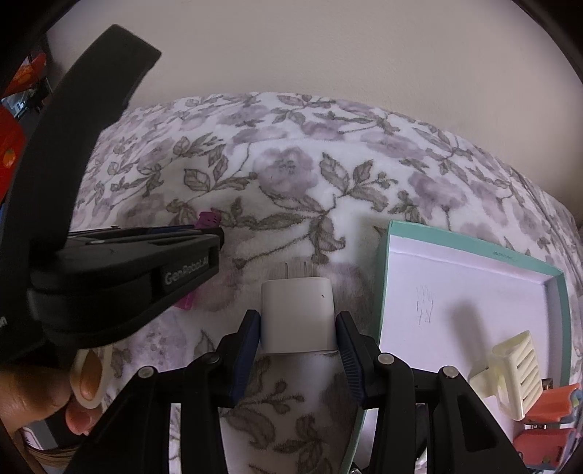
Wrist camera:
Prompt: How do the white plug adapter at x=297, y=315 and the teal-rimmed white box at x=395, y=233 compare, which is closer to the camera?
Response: The white plug adapter is nearer.

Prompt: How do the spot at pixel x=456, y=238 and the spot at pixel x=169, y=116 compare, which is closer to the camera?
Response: The spot at pixel x=456, y=238 is nearer.

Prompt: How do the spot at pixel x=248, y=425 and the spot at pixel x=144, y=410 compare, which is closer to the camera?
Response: The spot at pixel x=144, y=410 is nearer.

